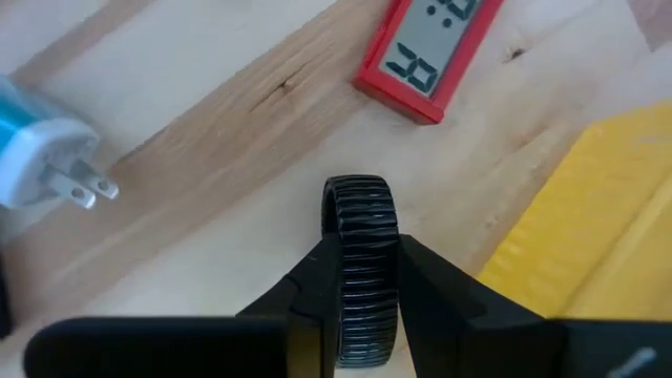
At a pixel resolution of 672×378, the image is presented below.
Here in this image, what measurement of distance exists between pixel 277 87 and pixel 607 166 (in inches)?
4.53

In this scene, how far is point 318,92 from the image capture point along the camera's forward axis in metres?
0.13

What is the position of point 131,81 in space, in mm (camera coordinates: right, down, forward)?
(-72, -38, 118)

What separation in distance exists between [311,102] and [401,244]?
0.06 metres

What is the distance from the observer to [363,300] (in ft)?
0.32

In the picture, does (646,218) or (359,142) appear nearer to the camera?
(646,218)

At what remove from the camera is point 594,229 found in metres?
0.10

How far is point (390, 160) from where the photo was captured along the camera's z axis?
13.3cm

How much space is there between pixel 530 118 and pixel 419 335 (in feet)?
0.34

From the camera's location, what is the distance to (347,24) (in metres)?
0.12

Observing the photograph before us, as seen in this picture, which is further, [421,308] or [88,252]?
[88,252]

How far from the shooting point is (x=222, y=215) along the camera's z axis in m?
0.13

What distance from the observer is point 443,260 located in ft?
0.28

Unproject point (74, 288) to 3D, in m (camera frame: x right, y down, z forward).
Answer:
(-0.098, 0.036, 0.127)

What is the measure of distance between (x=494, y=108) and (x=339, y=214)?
8.1 centimetres

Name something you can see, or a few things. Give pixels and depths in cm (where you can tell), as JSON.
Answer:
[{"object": "ribbed black ring", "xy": [360, 267]}, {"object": "adjacent yellow basket", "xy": [599, 210], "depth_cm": 10.1}, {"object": "red clock", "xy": [429, 55], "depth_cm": 11.8}, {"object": "worktop", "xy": [210, 137], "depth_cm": 12.4}]

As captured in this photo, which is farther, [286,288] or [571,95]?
[571,95]

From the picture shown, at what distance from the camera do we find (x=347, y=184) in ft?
0.35
